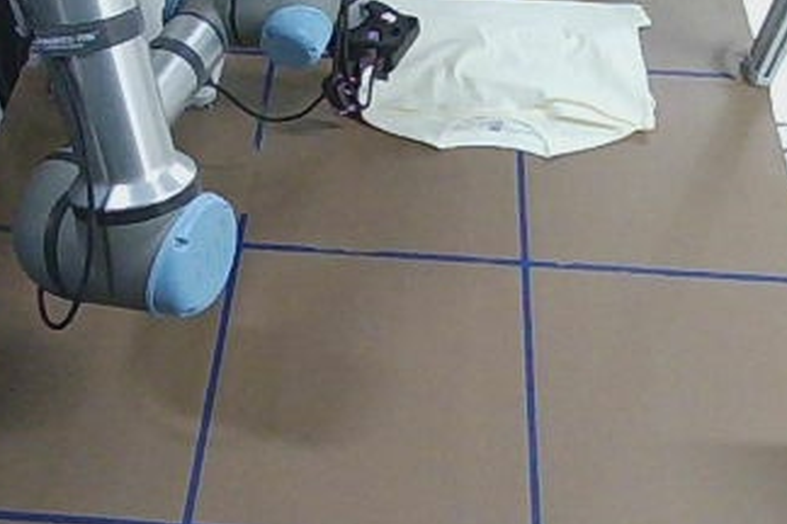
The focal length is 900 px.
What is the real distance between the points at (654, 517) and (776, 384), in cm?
25.5
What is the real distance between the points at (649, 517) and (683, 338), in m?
0.257
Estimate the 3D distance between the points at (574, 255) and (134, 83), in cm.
70.8
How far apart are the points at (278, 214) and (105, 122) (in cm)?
55.2
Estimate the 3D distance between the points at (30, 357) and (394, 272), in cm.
48.8
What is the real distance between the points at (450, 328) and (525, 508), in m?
0.255
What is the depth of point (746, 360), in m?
1.151
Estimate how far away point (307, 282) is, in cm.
121.6
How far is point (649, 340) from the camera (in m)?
1.166
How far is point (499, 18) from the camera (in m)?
1.501
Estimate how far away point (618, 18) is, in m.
1.504
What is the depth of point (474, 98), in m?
1.410
